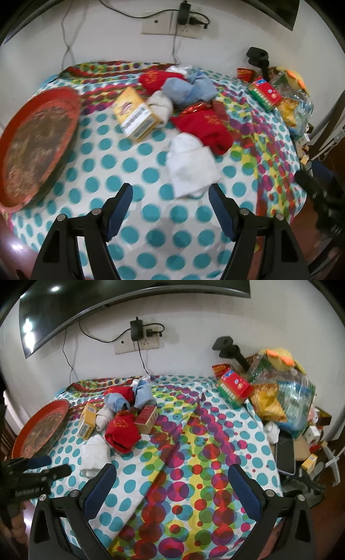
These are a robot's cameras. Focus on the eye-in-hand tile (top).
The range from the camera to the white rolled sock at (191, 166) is 15.9 cm.
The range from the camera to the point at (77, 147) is 18.9 cm.
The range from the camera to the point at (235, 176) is 19.2 cm.
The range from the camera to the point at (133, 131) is 18.2 cm.
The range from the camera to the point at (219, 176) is 16.5 cm.
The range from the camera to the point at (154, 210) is 15.6 cm.
